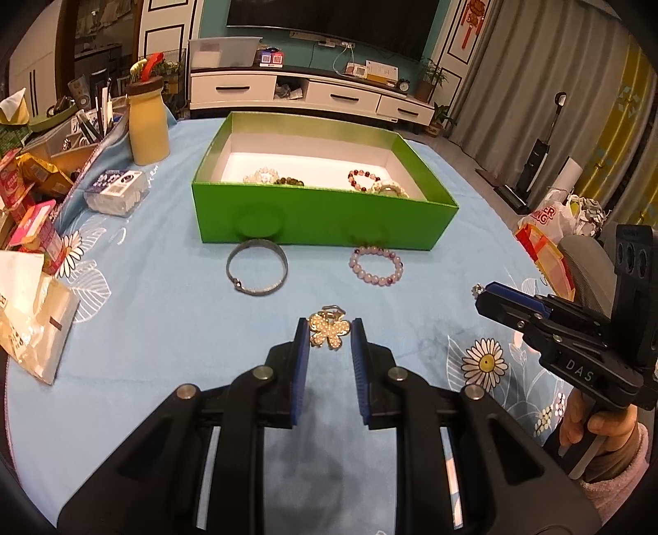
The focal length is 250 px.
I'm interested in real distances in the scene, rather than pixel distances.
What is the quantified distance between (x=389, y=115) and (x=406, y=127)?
356 mm

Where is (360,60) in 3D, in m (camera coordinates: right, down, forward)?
(0.272, -1.707, 1.646)

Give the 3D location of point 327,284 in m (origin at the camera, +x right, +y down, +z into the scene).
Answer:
(-0.001, 0.022, 0.240)

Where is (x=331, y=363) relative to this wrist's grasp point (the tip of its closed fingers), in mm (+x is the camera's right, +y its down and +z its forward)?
(2, 47, 59)

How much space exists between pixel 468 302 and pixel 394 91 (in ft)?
6.831

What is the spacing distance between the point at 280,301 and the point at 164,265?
12.1cm

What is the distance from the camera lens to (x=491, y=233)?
0.386 meters

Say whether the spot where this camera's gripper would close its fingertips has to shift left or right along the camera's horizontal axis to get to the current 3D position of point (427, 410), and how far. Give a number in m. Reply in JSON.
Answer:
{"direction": "right", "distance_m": 0.029}

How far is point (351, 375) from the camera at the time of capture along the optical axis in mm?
185

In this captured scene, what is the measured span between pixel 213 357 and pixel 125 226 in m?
0.194

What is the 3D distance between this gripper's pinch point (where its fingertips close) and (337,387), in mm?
78

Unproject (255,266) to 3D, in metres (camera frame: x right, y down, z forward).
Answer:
(-0.070, 0.005, 0.233)

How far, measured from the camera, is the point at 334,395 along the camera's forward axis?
0.172 metres

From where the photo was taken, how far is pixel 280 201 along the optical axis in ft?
0.703

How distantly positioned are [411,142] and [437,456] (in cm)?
68.0

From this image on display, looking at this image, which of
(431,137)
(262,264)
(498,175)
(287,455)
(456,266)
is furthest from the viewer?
(431,137)

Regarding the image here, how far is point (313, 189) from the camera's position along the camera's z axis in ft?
0.686

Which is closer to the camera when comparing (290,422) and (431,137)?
(290,422)

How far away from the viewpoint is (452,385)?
0.632 ft

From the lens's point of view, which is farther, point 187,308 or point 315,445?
point 187,308

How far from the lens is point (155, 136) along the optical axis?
0.945 feet

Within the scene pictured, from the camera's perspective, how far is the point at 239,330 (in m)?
0.189

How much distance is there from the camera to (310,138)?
1.196ft

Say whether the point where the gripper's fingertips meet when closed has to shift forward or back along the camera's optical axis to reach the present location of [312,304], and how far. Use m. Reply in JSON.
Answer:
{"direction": "forward", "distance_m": 0.091}

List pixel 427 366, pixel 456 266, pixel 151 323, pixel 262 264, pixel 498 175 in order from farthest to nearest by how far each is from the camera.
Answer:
pixel 498 175 → pixel 456 266 → pixel 262 264 → pixel 427 366 → pixel 151 323

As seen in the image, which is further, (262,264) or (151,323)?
(262,264)

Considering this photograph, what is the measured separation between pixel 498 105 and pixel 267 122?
258.7 cm
